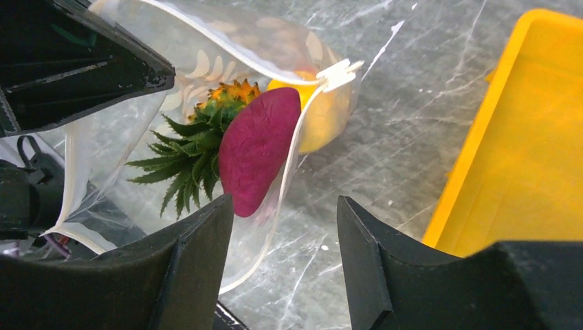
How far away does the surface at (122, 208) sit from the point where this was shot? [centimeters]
41.6 cm
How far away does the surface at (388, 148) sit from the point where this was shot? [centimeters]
36.6 cm
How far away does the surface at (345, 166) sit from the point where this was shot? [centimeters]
37.1 cm
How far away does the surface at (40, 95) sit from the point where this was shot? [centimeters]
13.1 cm
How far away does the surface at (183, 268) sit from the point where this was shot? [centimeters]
8.3 cm
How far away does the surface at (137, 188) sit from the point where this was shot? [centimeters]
41.5 cm
